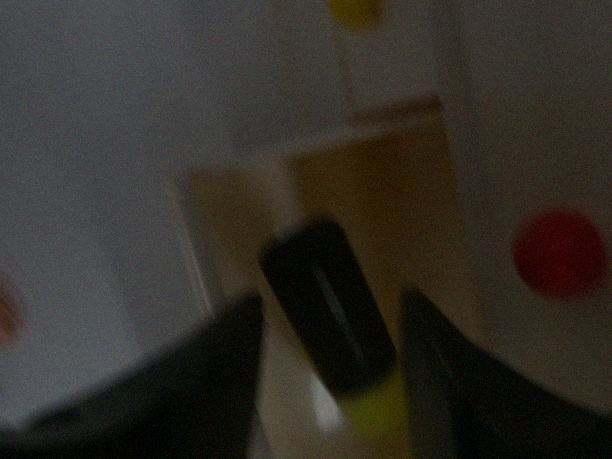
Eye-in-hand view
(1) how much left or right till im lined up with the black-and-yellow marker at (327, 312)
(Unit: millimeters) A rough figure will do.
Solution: Just about 2 millimetres left.
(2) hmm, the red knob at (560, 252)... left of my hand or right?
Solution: Right for the red knob at (560, 252).
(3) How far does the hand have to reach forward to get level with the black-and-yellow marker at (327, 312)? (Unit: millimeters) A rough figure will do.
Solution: 9 millimetres more.
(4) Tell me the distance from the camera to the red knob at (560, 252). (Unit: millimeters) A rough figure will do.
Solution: It's about 122 millimetres away.
